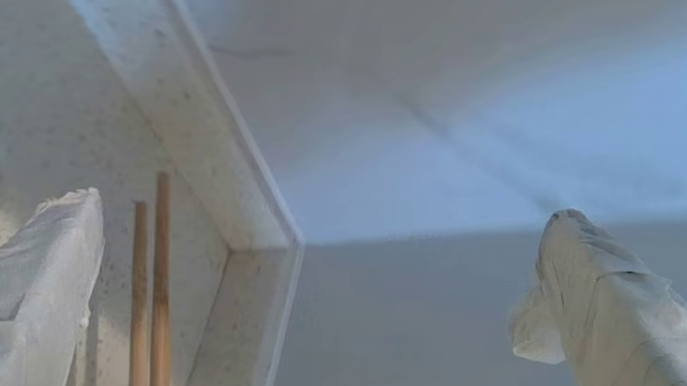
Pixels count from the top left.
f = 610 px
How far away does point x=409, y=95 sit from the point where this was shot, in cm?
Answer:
That's 28.1 cm.
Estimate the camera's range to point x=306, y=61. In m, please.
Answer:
The camera is 0.265 m from point x=306, y=61.
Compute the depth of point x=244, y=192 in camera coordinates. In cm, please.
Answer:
Approximately 32.5 cm.
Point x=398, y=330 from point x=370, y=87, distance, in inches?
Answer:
I get 5.9 in.
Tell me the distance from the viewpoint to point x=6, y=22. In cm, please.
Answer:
Approximately 20.8 cm.
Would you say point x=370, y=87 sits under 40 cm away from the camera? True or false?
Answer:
true
